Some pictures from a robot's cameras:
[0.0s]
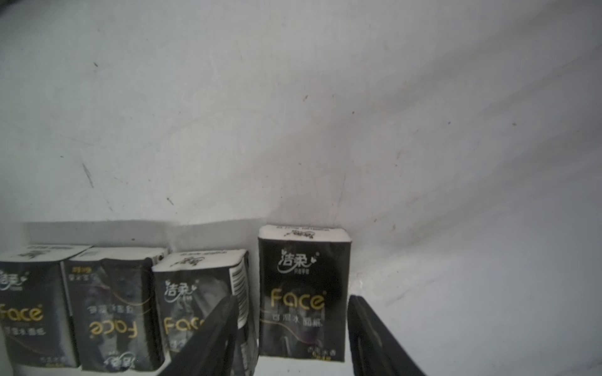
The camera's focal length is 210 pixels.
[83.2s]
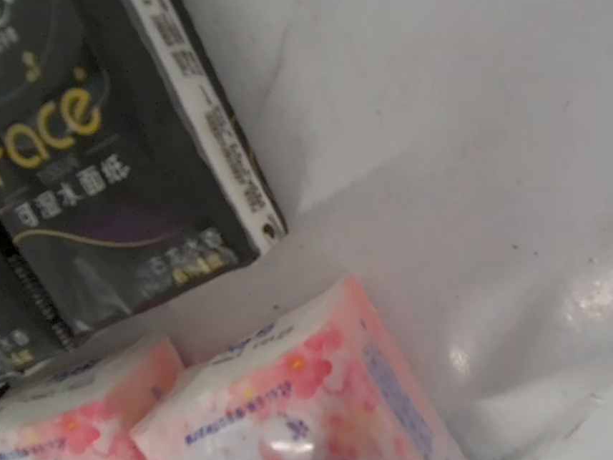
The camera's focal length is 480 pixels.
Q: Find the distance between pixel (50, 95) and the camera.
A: 3.6 inches
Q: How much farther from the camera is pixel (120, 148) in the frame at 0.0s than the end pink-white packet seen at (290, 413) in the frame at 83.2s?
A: 1.1 inches
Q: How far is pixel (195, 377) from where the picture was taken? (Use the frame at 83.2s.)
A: 4.3 inches
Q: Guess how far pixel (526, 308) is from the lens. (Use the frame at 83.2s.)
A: 3.8 inches
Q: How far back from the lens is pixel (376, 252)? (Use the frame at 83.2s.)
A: 4.1 inches
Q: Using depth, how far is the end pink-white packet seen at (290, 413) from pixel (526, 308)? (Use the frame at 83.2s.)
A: 2.1 inches
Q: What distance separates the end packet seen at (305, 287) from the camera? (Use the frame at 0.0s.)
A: 4.1 inches
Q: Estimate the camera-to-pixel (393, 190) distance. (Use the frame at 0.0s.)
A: 4.5 inches
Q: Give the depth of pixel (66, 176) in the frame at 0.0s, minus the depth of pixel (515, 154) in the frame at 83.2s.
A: 1.3 inches
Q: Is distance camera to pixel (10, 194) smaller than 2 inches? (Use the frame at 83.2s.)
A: no
